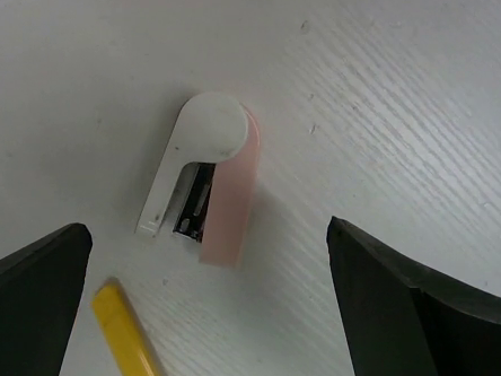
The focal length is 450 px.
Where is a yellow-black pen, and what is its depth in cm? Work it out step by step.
Location: (137, 363)
Edge pixels: (122, 374), (154, 359)
Apparent size = sqrt((154 - 122)^2 + (374 - 359)^2) = 35 px
Real size: about 1.5 cm
Distance from the camera = focal length * real size / apparent size = 450 * 1.5 / 35 = 19.3 cm
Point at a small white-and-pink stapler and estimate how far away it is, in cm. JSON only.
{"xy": [202, 180], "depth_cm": 16.7}
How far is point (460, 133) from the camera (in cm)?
18.4
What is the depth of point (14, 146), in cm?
18.7
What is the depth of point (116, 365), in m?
0.198
